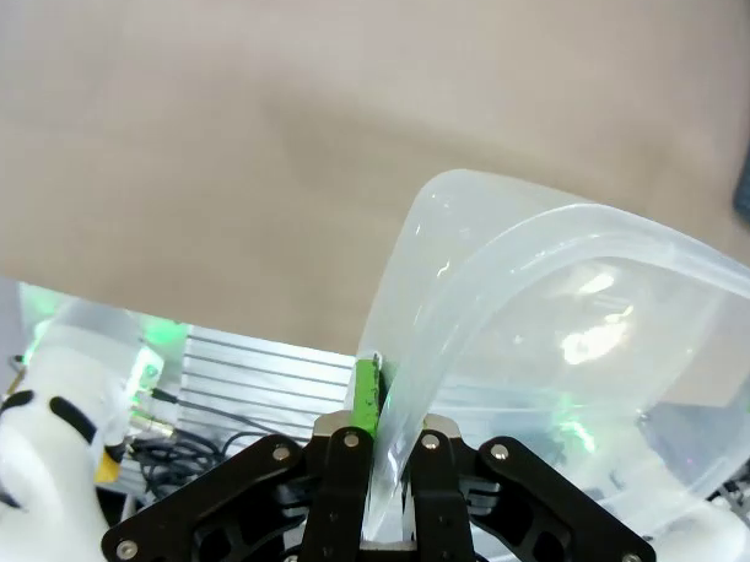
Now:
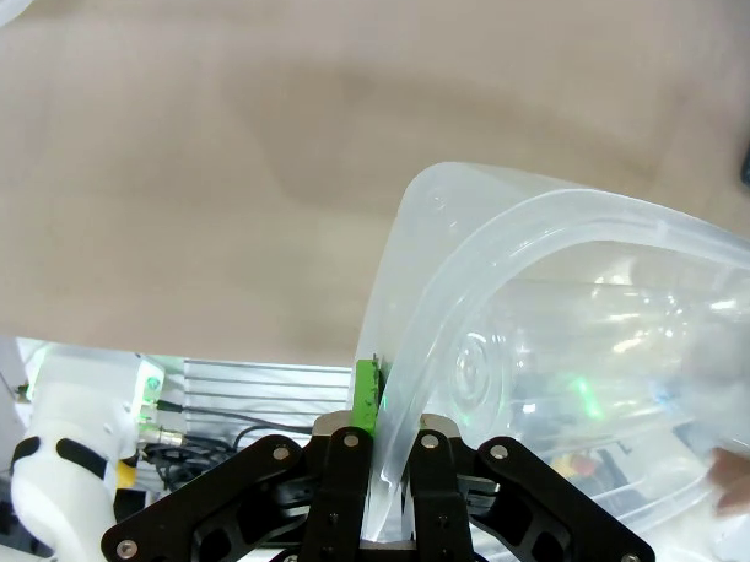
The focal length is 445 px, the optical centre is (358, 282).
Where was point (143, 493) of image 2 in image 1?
[123, 496]
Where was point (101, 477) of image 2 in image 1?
[88, 443]
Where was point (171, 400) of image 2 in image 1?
[167, 390]
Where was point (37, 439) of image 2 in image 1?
[30, 393]
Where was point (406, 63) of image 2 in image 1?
[426, 73]
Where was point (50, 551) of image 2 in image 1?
[23, 501]
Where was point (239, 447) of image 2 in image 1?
[228, 452]
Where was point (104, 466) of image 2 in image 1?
[93, 435]
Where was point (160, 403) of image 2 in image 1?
[155, 391]
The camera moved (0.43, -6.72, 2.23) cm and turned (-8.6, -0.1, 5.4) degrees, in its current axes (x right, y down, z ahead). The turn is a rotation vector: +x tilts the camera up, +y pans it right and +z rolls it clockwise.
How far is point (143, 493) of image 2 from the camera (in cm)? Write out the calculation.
Same point in image 1: (123, 496)
Lens distortion: too large to triangulate
Depth by eye ≈ 65.9 cm
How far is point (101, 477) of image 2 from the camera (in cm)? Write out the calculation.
Same point in image 1: (88, 443)
Lens distortion: too large to triangulate
Depth by eye ≈ 35.3 cm
